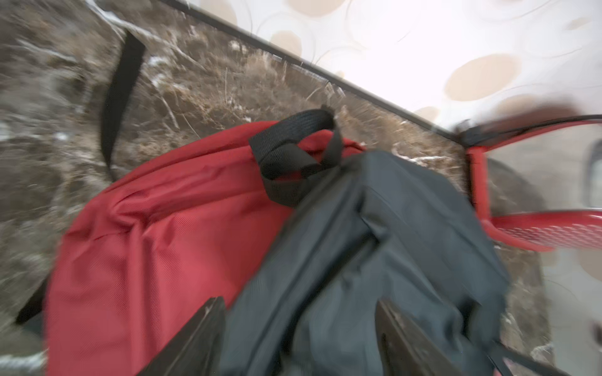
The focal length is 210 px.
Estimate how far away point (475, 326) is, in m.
0.250
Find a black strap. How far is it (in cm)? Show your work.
Location: (281, 158)
Edge pixels: (261, 172), (342, 141)
Size in pixels = √((342 − 261)² + (172 − 141)²) = 87 px
Real size ≈ 8.4 cm
Distance from the camera = focal length × real size ÷ size in pixels = 210 × 8.4 ÷ 87 = 20.3 cm
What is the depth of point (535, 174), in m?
0.369
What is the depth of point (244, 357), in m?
0.146
